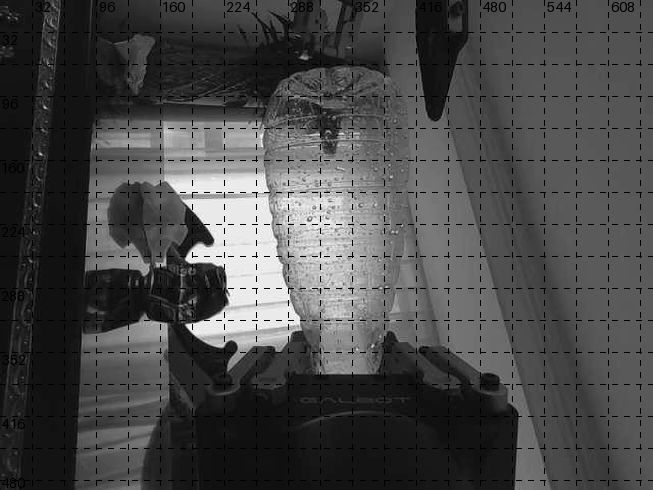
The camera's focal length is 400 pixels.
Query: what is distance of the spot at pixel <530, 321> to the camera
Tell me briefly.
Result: Roughly 6.3 feet.
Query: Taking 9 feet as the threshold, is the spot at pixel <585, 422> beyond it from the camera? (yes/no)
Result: no
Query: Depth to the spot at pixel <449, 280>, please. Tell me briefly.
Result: Looks like 7.8 feet.
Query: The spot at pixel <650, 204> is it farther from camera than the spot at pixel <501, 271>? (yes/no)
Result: no
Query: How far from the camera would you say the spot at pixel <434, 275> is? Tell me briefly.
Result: Approximately 8.5 feet.
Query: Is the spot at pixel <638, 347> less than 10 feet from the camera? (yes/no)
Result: yes
